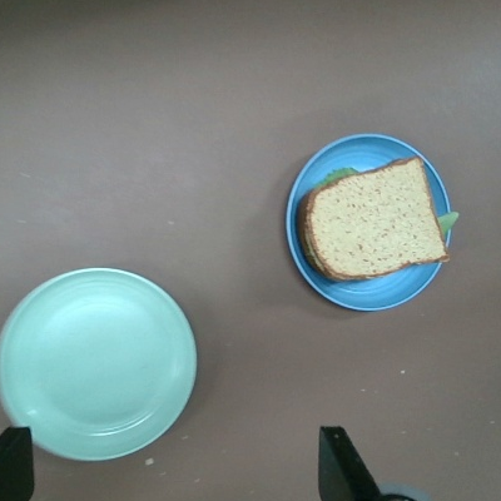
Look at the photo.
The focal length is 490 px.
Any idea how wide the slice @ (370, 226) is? About 14.5 cm
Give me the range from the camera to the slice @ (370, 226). About 50.1 cm
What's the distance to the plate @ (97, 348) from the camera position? About 51.3 cm
